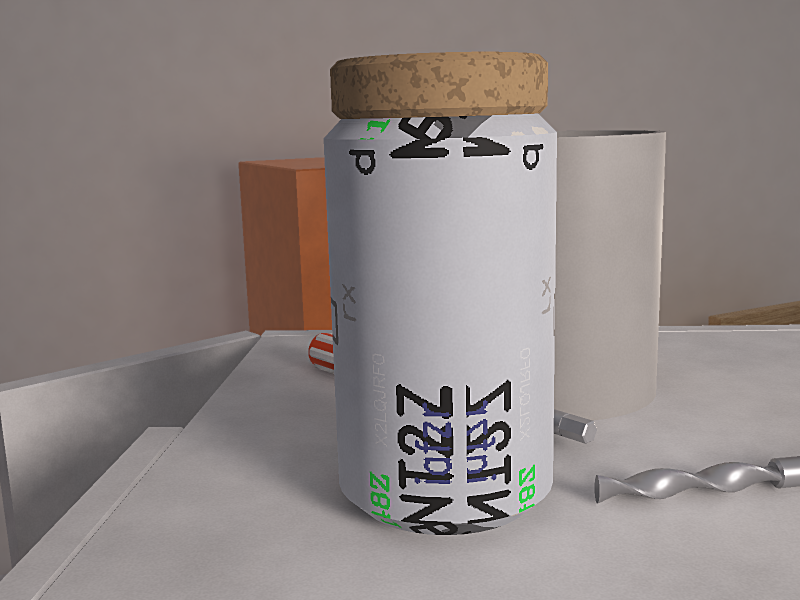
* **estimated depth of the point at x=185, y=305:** 2981 mm
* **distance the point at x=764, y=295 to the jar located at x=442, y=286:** 3628 mm
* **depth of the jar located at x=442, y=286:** 212 mm
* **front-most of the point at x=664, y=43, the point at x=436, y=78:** the point at x=436, y=78
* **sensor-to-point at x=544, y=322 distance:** 229 mm
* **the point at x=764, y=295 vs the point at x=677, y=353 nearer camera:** the point at x=677, y=353
